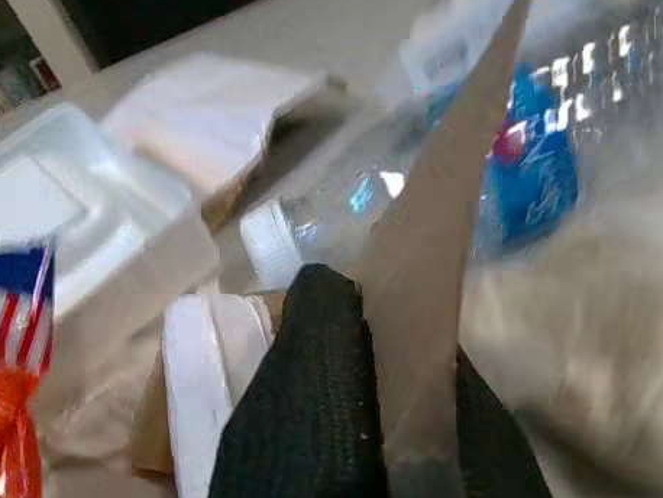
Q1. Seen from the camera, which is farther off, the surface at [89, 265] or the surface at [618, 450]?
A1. The surface at [89, 265], by depth.

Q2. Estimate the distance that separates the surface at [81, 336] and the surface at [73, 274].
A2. Around 1.8 cm, point to point.

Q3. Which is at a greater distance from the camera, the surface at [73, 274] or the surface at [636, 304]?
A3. I think the surface at [73, 274].

